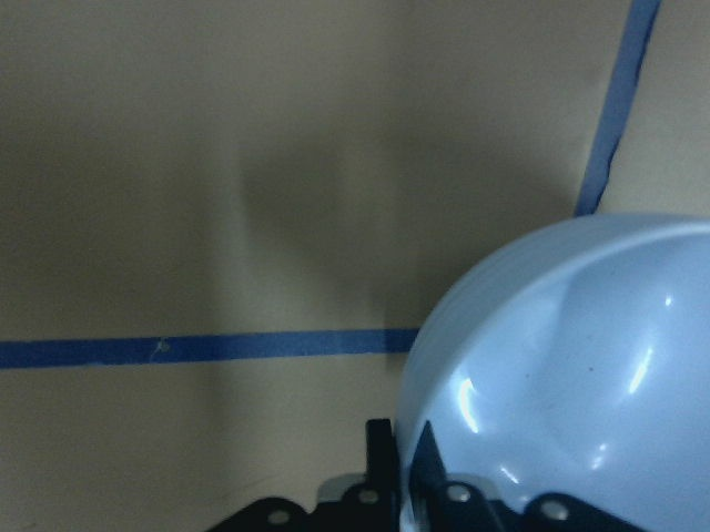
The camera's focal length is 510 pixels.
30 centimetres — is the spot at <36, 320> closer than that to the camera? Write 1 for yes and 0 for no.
1

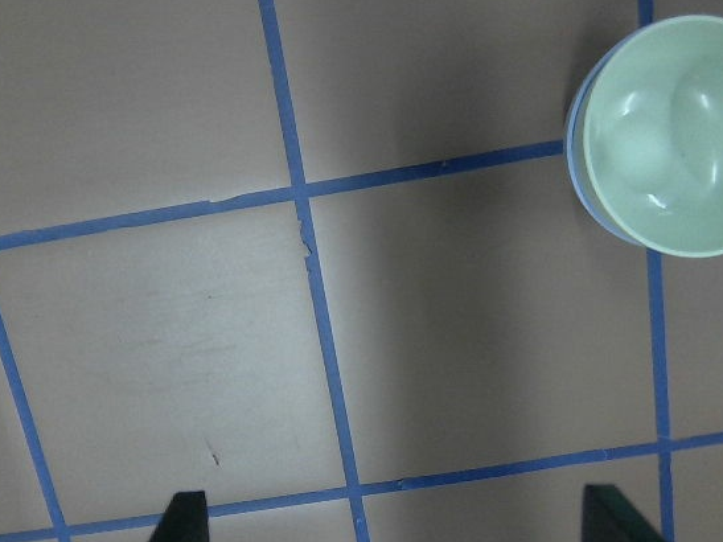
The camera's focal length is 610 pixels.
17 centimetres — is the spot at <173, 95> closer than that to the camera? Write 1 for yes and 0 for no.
0

